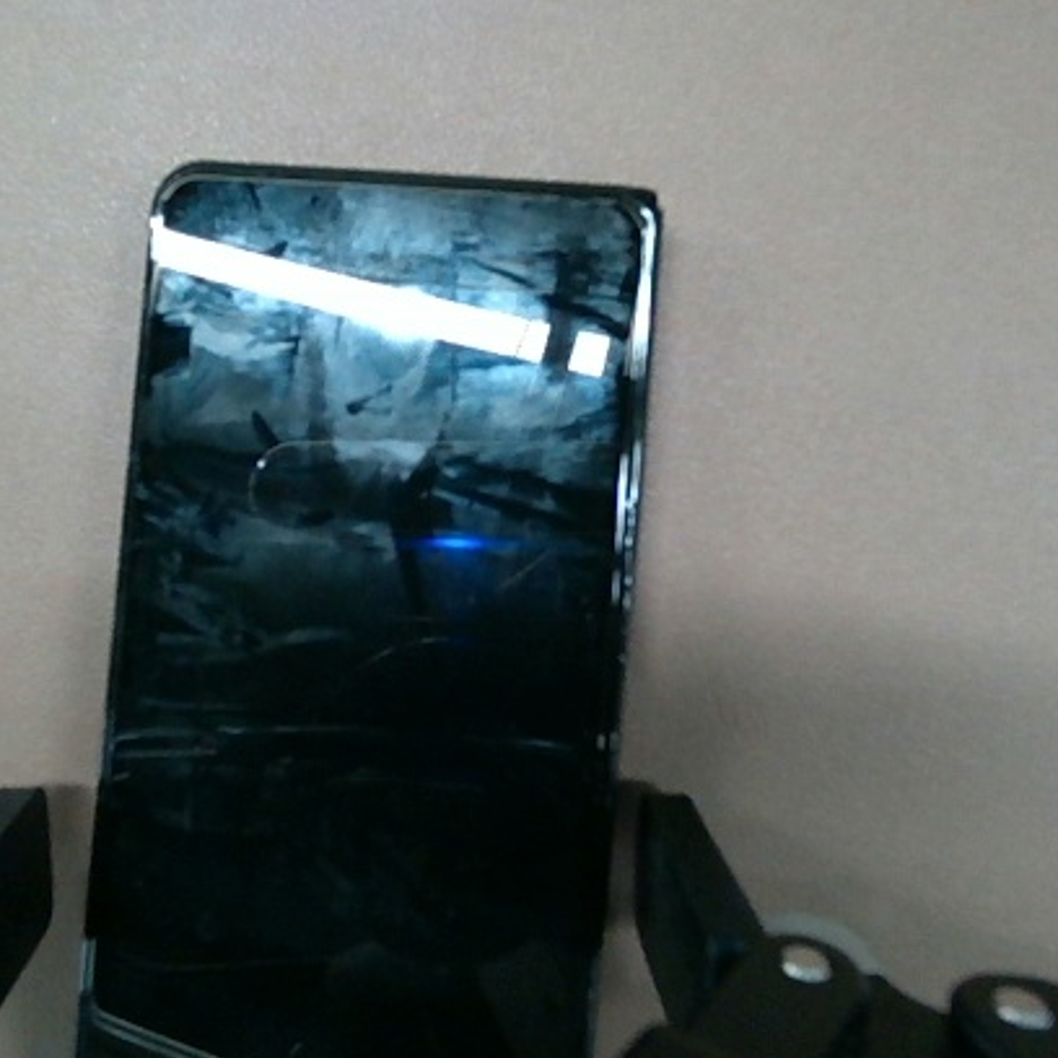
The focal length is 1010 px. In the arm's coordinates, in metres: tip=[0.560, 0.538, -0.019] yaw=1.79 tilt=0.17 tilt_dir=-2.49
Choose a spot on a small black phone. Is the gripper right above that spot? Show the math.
Small black phone: at (356, 792)
Spot straight below the gripper: (352, 817)
Offset right in the picture ≈ 0.004 m
Offset up in the picture ≈ 0.012 m
Picture right, in the arm's axes = (cos(yaw), sin(yaw)) = (cos(1.79), sin(1.79)) = (-0.217, 0.976)
Picture up, in the arm's axes = (-sin(yaw), cos(yaw)) = (-0.976, -0.217)
Move = offset right * picture right + offset up * picture up = 0.004 * (-0.217, 0.976) + 0.012 * (-0.976, -0.217) = (-0.013, 0.001) m
Target = tip + move = (0.560, 0.538) + (-0.013, 0.001) = (0.547, 0.539) m
Distance to move = sqrt((-0.013)^2 + 0.001^2) = 0.013 m
Lined up (within 0.02 m)? 0.013 < 0.02, so yes
